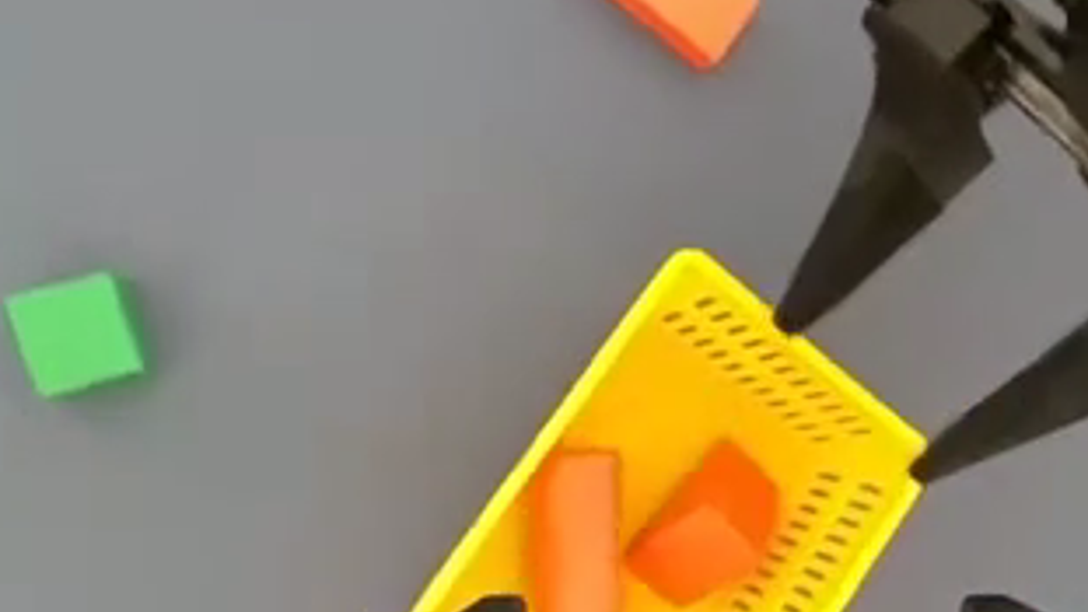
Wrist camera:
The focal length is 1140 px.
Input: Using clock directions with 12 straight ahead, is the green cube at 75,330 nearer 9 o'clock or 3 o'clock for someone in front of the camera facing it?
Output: 3 o'clock
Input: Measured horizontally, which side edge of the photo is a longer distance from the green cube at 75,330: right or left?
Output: right
